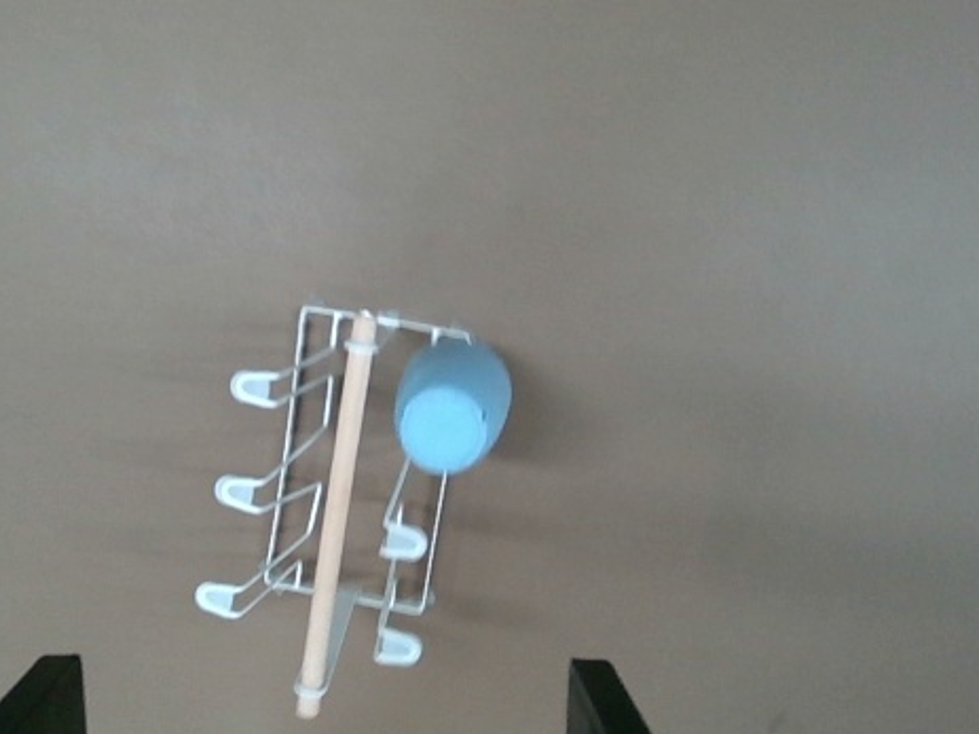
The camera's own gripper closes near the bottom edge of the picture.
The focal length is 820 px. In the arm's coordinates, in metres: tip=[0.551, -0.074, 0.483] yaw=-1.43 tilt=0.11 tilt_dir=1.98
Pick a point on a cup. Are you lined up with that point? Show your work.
Cup: pixel (449, 407)
Going straight down, the gripper lands at: (417, 438)
Gap right in the picture: about 0.019 m
Gap up in the picture: about 0.019 m
Picture right, in the arm's axes = (cos(yaw), sin(yaw)) = (cos(-1.43), sin(-1.43)) = (0.140, -0.990)
Picture up, in the arm's axes = (-sin(yaw), cos(yaw)) = (0.990, 0.140)
Move = gap right * picture right + gap up * picture up = 0.019 * (0.140, -0.990) + 0.019 * (0.990, 0.140) = (0.021, -0.016) m
New position = tip + move = (0.551, -0.074) + (0.021, -0.016) = (0.572, -0.090) m
Length of the move = sqrt(0.021^2 + (-0.016)^2) = 0.026 m
Lined up (within 0.02 m)? 0.026 >= 0.02, so no
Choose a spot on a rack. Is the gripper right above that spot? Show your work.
Rack: pixel (328, 517)
Going straight down, the gripper lands at: (417, 438)
Gap right in the picture: about -0.052 m
Gap up in the picture: about -0.045 m
Picture right, in the arm's axes = (cos(yaw), sin(yaw)) = (cos(-1.43), sin(-1.43)) = (0.140, -0.990)
Picture up, in the arm's axes = (-sin(yaw), cos(yaw)) = (0.990, 0.140)
Move = gap right * picture right + gap up * picture up = -0.052 * (0.140, -0.990) + (-0.045) * (0.990, 0.140) = (-0.052, 0.045) m
New position = tip + move = (0.551, -0.074) + (-0.052, 0.045) = (0.499, -0.029) m
Length of the move = sqrt((-0.052)^2 + 0.045^2) = 0.069 m
Lined up (within 0.02 m)? 0.069 >= 0.02, so no
